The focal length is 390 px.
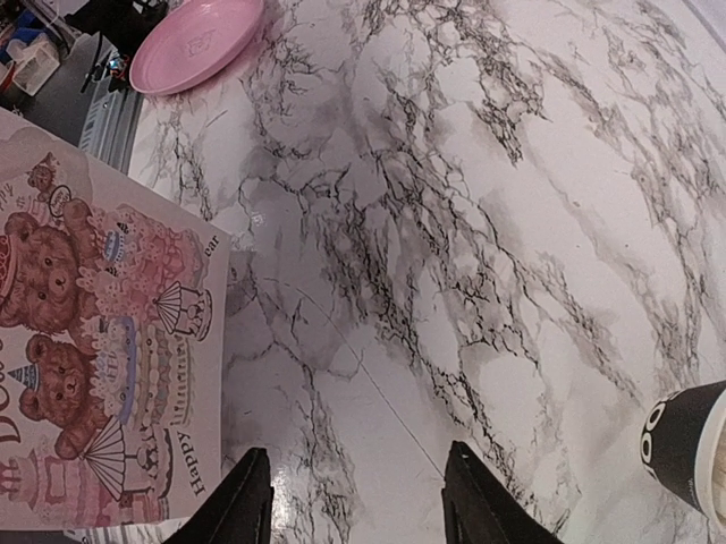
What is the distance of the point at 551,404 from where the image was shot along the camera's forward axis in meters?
0.23

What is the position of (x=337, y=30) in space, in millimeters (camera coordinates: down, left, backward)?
(-258, 17, -369)

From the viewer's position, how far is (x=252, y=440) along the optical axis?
26.8 centimetres

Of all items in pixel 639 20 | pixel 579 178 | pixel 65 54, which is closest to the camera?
pixel 579 178

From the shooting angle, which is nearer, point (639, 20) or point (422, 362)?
point (422, 362)

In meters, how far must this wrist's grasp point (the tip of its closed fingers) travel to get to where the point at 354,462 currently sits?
0.17

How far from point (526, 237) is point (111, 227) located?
0.27m

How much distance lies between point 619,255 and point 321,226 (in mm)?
229

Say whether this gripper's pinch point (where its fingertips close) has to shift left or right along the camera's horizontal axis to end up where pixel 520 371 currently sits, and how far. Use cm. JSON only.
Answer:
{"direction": "right", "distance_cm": 10.9}

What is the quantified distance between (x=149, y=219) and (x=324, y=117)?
18.7 cm

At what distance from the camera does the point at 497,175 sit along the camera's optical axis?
280 mm

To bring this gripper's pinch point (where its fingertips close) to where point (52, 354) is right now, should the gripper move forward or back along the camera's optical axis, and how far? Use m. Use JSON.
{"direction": "forward", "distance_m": 0.053}

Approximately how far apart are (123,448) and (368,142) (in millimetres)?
283

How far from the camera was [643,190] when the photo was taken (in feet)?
0.81

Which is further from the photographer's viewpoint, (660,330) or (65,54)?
(65,54)

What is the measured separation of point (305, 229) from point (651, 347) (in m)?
0.28

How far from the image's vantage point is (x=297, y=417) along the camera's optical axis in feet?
0.87

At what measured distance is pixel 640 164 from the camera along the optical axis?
0.25 m

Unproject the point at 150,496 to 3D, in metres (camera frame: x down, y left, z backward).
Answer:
(0.129, 0.115, -0.175)

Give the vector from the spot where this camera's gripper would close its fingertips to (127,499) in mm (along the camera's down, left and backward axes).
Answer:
(73, 123, -69)

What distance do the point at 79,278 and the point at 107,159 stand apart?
323 millimetres

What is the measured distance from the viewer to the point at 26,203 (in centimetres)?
14.3

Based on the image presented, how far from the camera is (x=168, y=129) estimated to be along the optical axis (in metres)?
0.39

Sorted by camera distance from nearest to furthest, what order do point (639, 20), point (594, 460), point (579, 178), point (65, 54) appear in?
1. point (594, 460)
2. point (579, 178)
3. point (639, 20)
4. point (65, 54)

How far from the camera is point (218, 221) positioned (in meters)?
0.33

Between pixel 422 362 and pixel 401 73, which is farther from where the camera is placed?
pixel 401 73

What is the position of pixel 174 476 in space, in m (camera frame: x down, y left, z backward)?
(0.123, 0.107, -0.194)
